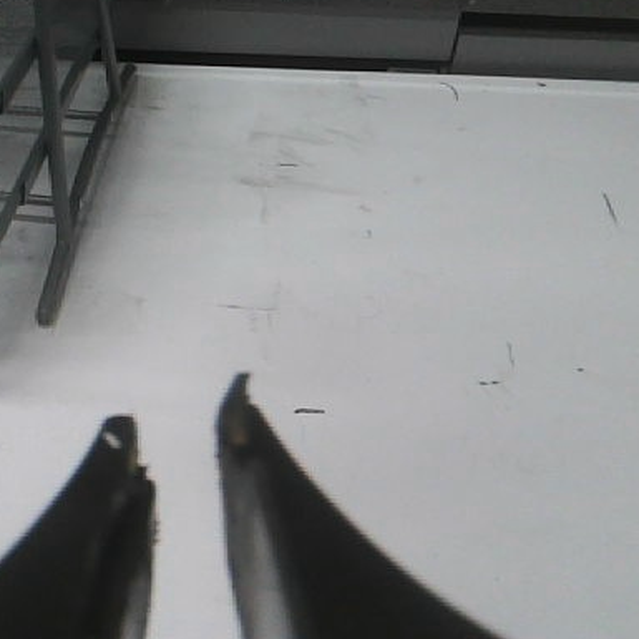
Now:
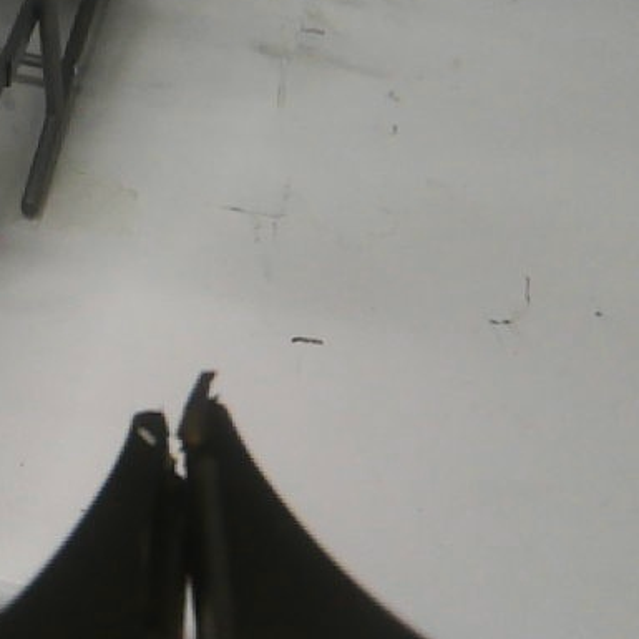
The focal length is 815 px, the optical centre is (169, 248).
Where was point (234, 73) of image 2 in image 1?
[222, 201]
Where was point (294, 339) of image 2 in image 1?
[297, 410]
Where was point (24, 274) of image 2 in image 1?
[41, 374]
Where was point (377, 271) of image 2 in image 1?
[368, 348]
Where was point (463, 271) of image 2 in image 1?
[448, 342]
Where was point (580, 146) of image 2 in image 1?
[538, 235]
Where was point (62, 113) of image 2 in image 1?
[70, 239]
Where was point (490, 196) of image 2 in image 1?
[463, 280]
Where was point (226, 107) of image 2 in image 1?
[216, 227]
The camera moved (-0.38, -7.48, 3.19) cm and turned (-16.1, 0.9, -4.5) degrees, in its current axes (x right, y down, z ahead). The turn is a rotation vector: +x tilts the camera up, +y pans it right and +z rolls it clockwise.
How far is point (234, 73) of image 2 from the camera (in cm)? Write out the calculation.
In image 1: (222, 201)
Lens distortion: small
Corrected for the turn = (222, 201) rotated by (16.1, -0.9, 4.5) degrees = (225, -34)
Parallax in y = -34 − 73 = -107 px
Pixels from centre = -34 − 248 = -282 px
Depth = (focal length × move down − pixels from centre × move ahead) / parallax = (815 × (-7.48) − (-282) × 3.19) / (-107) = (-6096.2 − (-899.58)) / (-107) = -5196.62 / (-107) = 48.6 cm
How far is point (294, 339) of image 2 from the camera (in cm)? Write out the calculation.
In image 1: (297, 410)
Lens distortion: small
Corrected for the turn = (297, 410) rotated by (16.1, -0.9, 4.5) degrees = (278, 188)
Parallax in y = 188 − 339 = -151 px
Pixels from centre = 188 − 248 = -60 px
Depth = (focal length × move down − pixels from centre × move ahead) / parallax = (815 × (-7.48) − (-60) × 3.19) / (-151) = (-6096.2 − (-191.4)) / (-151) = -5904.8 / (-151) = 39.1 cm
